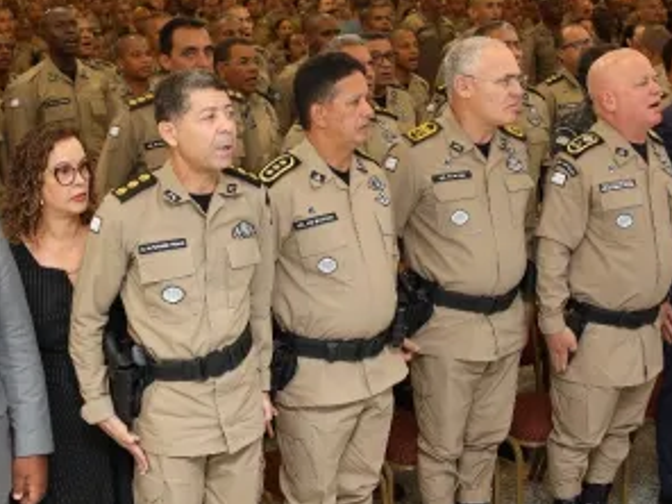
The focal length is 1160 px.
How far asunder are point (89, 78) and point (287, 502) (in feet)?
14.1

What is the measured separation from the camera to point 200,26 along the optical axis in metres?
5.48

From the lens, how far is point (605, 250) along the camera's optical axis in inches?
146

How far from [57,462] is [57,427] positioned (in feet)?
0.32

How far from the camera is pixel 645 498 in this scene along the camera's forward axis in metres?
4.42

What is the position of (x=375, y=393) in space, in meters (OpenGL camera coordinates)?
(0.11, -0.40, -3.22)

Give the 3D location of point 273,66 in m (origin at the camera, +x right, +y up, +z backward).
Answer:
(-0.51, 1.48, -9.27)

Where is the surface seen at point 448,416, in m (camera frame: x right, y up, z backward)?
(0.34, -0.51, -3.57)

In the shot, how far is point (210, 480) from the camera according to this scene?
300cm

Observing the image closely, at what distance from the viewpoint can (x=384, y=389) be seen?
325 cm

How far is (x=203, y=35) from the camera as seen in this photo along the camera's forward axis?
5.44m

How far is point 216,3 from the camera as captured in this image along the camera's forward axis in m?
15.3

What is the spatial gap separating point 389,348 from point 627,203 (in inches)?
37.0

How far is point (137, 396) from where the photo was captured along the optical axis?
2.88m

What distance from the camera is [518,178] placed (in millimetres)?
3617

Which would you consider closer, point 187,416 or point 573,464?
point 187,416

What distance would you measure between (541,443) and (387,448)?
1.89 feet

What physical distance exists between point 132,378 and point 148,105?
103 inches

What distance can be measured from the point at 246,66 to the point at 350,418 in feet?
8.24

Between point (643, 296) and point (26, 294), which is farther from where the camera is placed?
point (643, 296)
